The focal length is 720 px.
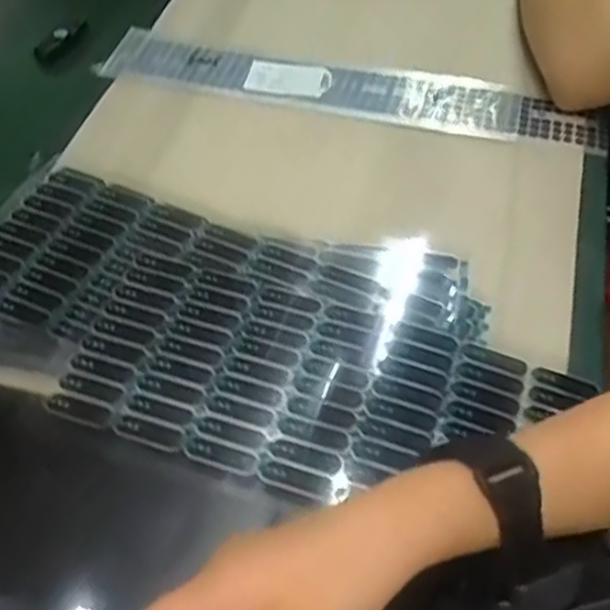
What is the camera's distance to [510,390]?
1.308 feet

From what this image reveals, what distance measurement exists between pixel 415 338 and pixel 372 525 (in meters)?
0.16

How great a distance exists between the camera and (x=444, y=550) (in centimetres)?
26.9

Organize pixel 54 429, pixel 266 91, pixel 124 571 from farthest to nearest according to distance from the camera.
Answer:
pixel 266 91, pixel 54 429, pixel 124 571

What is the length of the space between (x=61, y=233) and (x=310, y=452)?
0.23 metres

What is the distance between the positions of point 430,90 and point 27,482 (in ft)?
1.33

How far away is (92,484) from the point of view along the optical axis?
1.207ft

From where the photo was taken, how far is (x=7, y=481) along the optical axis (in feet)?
1.22

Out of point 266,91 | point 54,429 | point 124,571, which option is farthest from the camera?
point 266,91

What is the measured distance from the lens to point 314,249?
1.516 feet

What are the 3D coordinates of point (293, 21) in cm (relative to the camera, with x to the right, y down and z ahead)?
(-1.1, -29.3, 74.8)

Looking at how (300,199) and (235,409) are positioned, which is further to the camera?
(300,199)

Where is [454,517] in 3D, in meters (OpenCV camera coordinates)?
(0.057, 0.081, 0.274)

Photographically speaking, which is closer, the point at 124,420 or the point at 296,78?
the point at 124,420

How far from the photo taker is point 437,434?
38.3cm

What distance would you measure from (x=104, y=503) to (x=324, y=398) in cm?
12.5

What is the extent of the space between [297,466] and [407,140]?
0.28m

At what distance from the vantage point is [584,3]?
0.53m

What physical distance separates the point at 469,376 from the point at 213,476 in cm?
15.1

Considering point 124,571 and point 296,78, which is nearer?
point 124,571

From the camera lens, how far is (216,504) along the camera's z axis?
35.9cm

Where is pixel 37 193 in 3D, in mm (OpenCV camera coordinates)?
(-184, -77, 498)

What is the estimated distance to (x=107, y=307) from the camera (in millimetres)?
432
